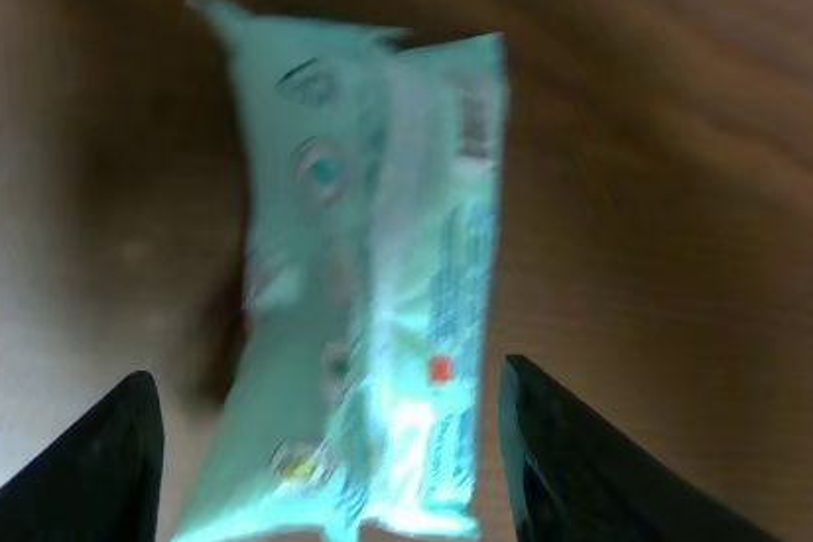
How far must you still advance to be level with the teal packet at (343, 448)? In centimetres, please.
1.7

Where is the teal packet at (343, 448) left-right relative to the gripper fingers, and how far? In centimetres, please. Count left as positive.
-0.6

Which vertical way does the arm shift, in its camera's picture, to aim straight at the teal packet at (343, 448)?
down

